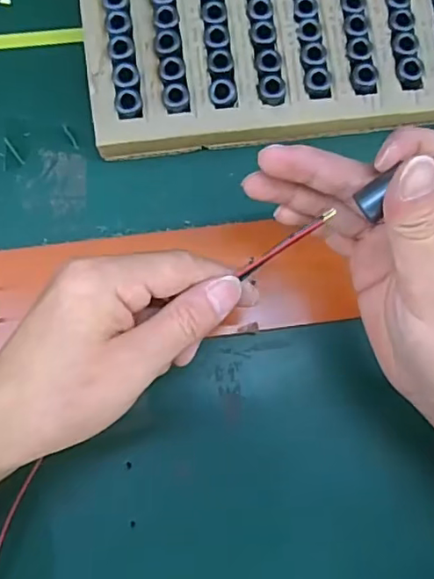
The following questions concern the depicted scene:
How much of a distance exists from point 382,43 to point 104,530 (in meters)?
0.362

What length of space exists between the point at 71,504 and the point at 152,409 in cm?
7.5

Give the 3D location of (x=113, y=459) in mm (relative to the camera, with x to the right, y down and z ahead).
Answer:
(-64, 106, 370)

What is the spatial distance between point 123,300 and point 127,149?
0.514 feet

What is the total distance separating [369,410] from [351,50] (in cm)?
23.9

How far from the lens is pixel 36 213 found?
0.389 metres

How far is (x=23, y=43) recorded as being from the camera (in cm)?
40.7

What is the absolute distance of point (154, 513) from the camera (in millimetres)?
368

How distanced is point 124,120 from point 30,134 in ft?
0.241

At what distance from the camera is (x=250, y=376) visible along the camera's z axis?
1.242 ft

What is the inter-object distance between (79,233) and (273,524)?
227mm

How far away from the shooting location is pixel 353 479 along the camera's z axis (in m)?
0.376

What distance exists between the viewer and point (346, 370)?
38.0 cm

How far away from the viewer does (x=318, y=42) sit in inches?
14.89

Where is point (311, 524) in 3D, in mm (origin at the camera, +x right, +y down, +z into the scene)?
(61, 151, 375)

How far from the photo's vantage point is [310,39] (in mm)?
378

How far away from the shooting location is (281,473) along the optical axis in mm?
377

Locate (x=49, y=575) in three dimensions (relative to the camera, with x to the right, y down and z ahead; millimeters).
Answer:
(-101, 174, 362)
